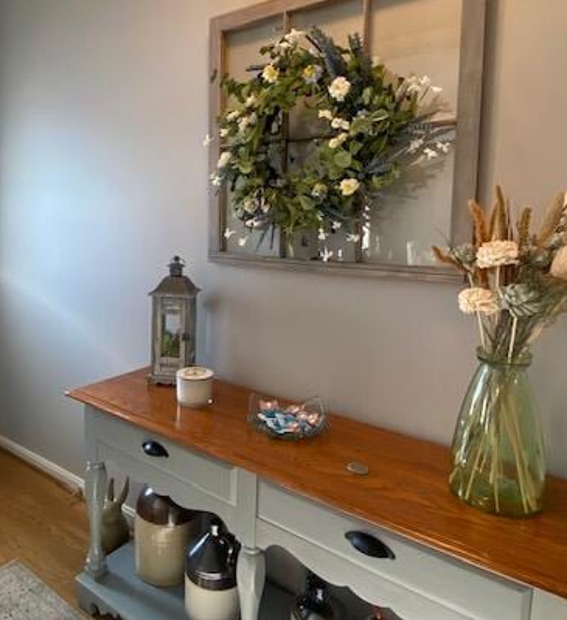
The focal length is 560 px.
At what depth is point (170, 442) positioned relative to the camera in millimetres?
1506

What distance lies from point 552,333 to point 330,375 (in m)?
0.61

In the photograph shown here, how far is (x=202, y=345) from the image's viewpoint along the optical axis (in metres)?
2.03

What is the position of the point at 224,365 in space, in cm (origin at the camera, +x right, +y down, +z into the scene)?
(-21, 20, 197)

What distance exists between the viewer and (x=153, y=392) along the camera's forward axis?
1.78 m

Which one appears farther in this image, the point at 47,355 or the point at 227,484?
the point at 47,355

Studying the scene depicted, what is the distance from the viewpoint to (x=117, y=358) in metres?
2.34

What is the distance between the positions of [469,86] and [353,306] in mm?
613

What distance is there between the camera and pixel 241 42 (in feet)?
6.11

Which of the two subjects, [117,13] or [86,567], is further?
[117,13]

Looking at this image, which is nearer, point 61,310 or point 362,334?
point 362,334

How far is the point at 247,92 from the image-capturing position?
1.67m

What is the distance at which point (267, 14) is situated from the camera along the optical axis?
69.5 inches

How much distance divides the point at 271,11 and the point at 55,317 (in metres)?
1.63

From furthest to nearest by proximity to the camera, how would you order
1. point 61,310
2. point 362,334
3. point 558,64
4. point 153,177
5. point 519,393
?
point 61,310
point 153,177
point 362,334
point 558,64
point 519,393

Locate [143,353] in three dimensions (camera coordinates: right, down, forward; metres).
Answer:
(-0.58, 0.18, 2.24)

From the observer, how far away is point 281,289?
1.82 m

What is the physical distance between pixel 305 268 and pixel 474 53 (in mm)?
672

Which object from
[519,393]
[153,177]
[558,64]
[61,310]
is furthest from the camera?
[61,310]

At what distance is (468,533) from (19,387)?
252 cm

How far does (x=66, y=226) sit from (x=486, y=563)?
218 cm

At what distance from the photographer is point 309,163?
1.62 m

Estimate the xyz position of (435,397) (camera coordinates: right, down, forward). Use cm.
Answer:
(41, 24, 154)
